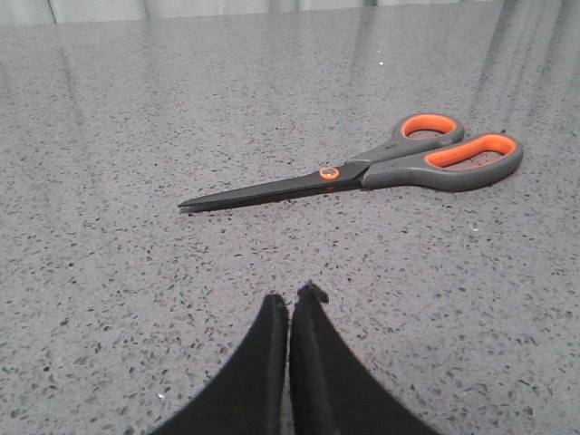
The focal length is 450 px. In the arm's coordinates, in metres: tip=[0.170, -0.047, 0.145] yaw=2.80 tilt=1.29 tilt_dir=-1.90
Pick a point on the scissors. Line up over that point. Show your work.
Scissors: at (408, 159)
Going straight down, the gripper lands at: (289, 408)
Error right in the image ~ 0.067 m
Error up in the image ~ 0.140 m
Image right, in the arm's axes = (cos(yaw), sin(yaw)) = (cos(2.80), sin(2.80)) = (-0.942, 0.335)
Image up, in the arm's axes = (-sin(yaw), cos(yaw)) = (-0.335, -0.942)
Move = error right * image right + error up * image up = 0.067 * (-0.942, 0.335) + 0.140 * (-0.335, -0.942) = (-0.110, -0.109) m
New position = tip + move = (0.170, -0.047) + (-0.110, -0.109) = (0.060, -0.156) m
Length of the move = sqrt((-0.110)**2 + (-0.109)**2) = 0.155 m
Lined up before moving (within 0.02 m)? 0.155 >= 0.02, so no
